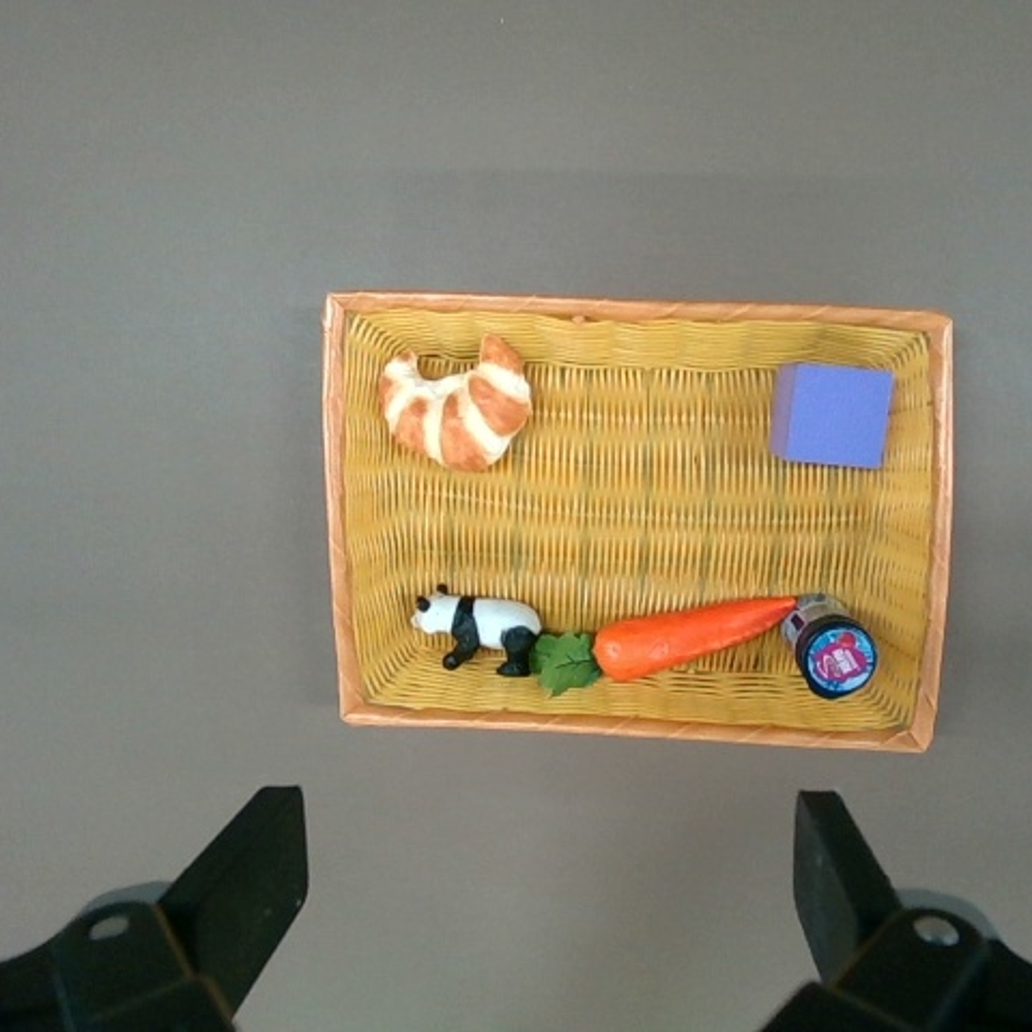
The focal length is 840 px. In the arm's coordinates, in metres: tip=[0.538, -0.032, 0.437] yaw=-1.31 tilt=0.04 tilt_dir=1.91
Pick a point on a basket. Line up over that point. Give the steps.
Basket: at (641, 495)
Where the gripper would land: (613, 556)
Offset right in the image ≈ 0.021 m
Offset up in the image ≈ 0.043 m
Image right, in the arm's axes = (cos(yaw), sin(yaw)) = (cos(-1.31), sin(-1.31)) = (0.258, -0.966)
Image up, in the arm's axes = (-sin(yaw), cos(yaw)) = (0.966, 0.258)
Move = offset right × image right + offset up × image up = 0.021 × (0.258, -0.966) + 0.043 × (0.966, 0.258) = (0.047, -0.009) m
New position = tip + move = (0.538, -0.032) + (0.047, -0.009) = (0.585, -0.041) m
Distance to move = √(0.047² + (-0.009)²) = 0.048 m
Lined up before the move (within 0.02 m)? 0.048 ≥ 0.02, so no
